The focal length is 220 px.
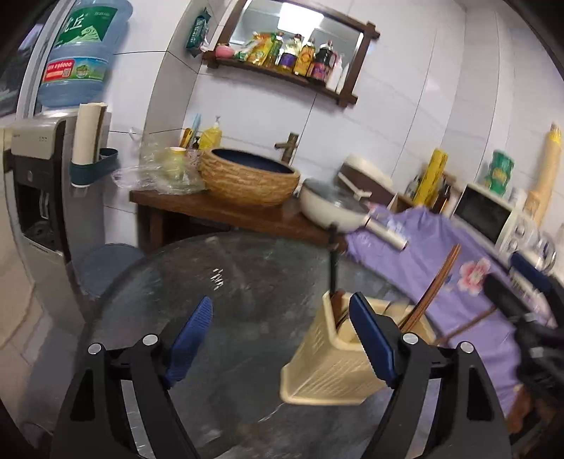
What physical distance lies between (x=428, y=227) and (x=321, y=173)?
61.8 cm

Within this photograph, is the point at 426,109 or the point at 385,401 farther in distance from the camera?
the point at 426,109

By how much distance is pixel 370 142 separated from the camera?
1.023 meters

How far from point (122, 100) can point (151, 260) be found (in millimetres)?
579

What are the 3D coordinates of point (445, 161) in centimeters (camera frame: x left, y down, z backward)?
(-91.9, -43.0, -90.5)

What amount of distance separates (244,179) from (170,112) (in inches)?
18.65

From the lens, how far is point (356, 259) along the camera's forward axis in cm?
74.5

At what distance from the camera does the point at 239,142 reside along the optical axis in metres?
0.966

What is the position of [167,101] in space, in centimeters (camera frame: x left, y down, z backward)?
(42.9, -51.2, -61.0)

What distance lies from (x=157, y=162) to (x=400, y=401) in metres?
0.781

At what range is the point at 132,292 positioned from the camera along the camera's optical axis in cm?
29.2

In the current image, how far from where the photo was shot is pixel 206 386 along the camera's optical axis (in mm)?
215

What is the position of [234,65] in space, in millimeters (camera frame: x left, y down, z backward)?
(215, -778, -730)

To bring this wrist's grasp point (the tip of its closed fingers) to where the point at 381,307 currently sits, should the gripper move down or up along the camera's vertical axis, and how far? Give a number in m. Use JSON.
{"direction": "down", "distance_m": 0.046}

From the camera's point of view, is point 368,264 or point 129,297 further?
point 368,264

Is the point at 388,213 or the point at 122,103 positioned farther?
the point at 388,213

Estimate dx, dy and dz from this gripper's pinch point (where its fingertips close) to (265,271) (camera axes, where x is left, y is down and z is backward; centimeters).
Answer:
(3.5, 3.9, -34.2)

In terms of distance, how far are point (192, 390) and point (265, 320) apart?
0.177m

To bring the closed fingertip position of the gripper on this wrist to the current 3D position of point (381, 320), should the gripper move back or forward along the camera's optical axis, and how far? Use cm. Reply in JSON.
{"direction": "back", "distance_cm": 4.8}

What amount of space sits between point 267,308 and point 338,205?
455 millimetres

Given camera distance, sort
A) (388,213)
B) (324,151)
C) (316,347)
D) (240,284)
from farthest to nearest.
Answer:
1. (324,151)
2. (388,213)
3. (240,284)
4. (316,347)

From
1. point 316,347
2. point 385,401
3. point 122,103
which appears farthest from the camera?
point 122,103

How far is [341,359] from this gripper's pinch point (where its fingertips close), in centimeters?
9.9

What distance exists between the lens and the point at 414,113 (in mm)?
935

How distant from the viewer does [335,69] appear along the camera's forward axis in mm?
748

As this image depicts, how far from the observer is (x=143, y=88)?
46.4cm

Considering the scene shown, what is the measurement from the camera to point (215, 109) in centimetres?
86.8
